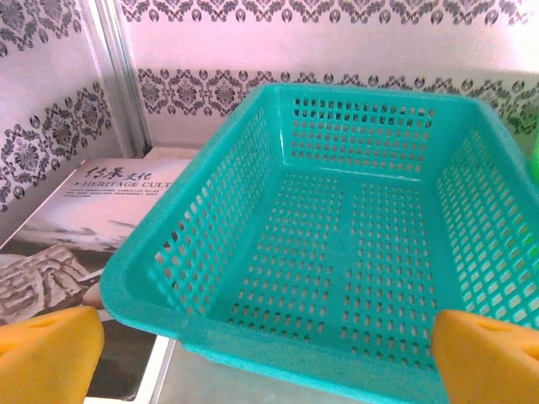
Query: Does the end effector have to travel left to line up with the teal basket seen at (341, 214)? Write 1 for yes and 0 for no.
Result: 0
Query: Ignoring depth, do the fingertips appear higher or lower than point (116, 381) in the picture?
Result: higher
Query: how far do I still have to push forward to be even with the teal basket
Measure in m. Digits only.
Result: 0.260
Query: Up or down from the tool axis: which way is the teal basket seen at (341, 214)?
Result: down
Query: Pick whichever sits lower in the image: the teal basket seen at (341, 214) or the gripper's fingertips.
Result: the gripper's fingertips
